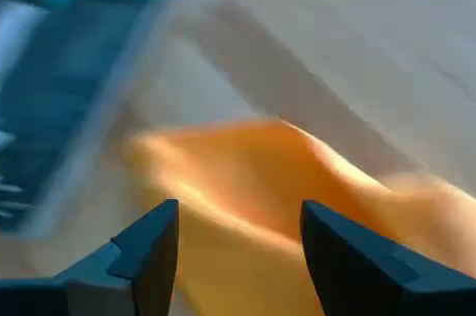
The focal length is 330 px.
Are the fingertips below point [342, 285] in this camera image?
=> no
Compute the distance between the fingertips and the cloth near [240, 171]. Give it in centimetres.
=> 10.0 centimeters
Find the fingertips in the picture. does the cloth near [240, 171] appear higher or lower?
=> higher
